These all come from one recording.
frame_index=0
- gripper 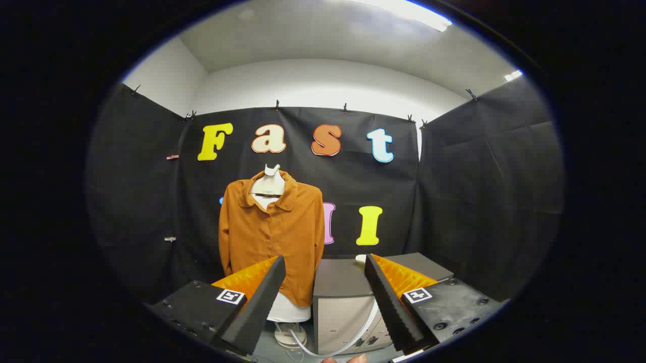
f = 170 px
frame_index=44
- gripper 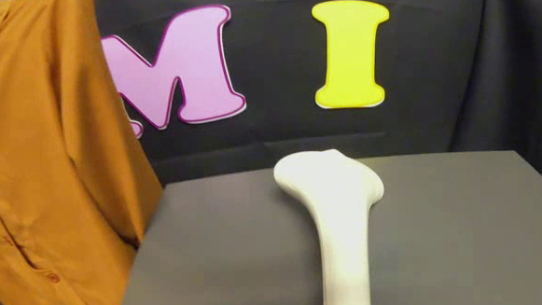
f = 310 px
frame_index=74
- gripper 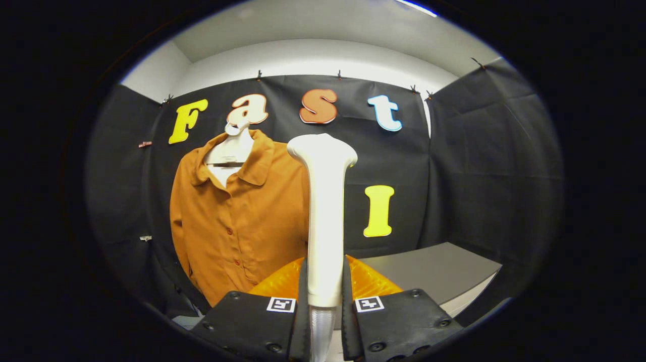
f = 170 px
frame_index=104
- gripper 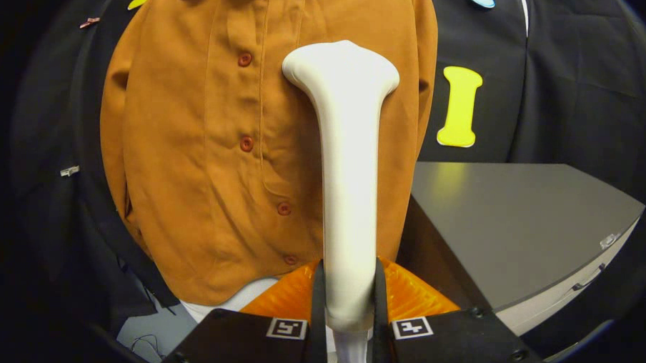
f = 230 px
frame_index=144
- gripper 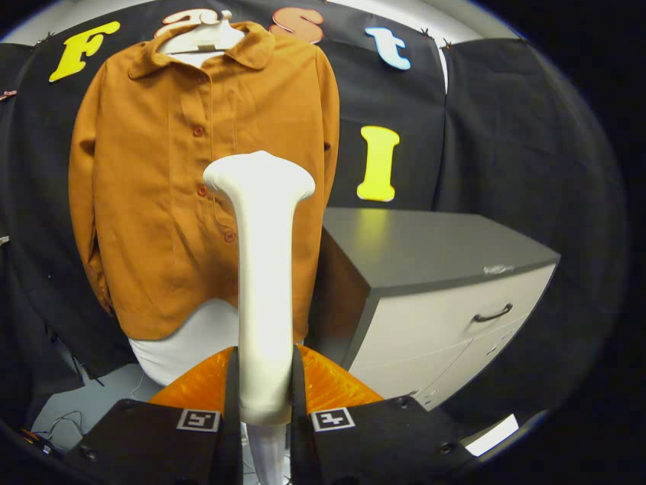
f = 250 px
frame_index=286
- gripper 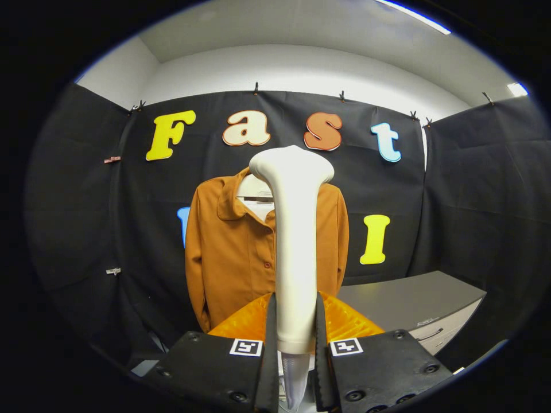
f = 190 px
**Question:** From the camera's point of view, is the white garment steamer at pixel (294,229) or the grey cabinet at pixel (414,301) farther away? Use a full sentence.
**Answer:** Checking the grey cabinet at pixel (414,301) against the white garment steamer at pixel (294,229), the farther from the camera turns out to be the grey cabinet.

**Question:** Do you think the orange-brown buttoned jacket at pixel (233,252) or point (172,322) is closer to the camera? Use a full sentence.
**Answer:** Between the orange-brown buttoned jacket at pixel (233,252) and point (172,322), the lens is nearest to the orange-brown buttoned jacket at pixel (233,252).

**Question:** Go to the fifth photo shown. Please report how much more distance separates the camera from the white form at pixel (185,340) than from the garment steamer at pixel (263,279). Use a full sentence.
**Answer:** Subtracting the depth of the garment steamer at pixel (263,279) from that of the white form at pixel (185,340) gives 217 millimeters.

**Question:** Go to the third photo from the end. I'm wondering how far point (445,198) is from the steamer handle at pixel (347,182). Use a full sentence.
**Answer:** A straight line from the steamer handle at pixel (347,182) to point (445,198) would be 169 millimeters long.

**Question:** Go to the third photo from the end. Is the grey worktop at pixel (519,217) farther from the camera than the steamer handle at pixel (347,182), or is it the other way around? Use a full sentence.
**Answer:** Of the grey worktop at pixel (519,217) and the steamer handle at pixel (347,182), the more remote from the camera is the grey worktop.

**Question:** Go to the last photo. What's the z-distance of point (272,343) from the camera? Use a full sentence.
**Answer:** Along the camera's viewing axis, point (272,343) is 68 millimeters out.

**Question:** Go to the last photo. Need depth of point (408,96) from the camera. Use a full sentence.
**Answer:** Point (408,96) has a depth from the camera of 866 millimeters.

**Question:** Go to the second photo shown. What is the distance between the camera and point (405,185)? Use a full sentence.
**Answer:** The distance from the camera to point (405,185) is 315 millimeters.

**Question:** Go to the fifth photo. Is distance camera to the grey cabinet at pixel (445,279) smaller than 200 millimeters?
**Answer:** nope

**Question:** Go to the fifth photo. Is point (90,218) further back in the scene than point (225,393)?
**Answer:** yep

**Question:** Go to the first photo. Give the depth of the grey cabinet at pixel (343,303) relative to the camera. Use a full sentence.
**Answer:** The z-distance from the camera to the grey cabinet at pixel (343,303) is 389 millimeters.

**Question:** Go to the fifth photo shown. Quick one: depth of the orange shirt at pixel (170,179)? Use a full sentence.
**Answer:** Along the camera's viewing axis, the orange shirt at pixel (170,179) is 288 millimeters out.

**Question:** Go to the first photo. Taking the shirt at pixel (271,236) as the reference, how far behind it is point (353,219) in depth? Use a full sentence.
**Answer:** The additional distance from the camera to point (353,219), beyond the shirt at pixel (271,236), is 460 millimeters.

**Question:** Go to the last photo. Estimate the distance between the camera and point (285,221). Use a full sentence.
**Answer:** In camera coordinates, point (285,221) has a depth of 130 millimeters.

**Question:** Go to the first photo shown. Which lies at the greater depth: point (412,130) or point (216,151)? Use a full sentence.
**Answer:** Of point (412,130) and point (216,151), the more remote from the camera is point (412,130).

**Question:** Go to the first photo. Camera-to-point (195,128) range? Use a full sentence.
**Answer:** The depth at point (195,128) is 921 millimeters.

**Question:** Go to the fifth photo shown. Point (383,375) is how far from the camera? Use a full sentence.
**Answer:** The estimated depth of point (383,375) from the camera is 327 millimeters.

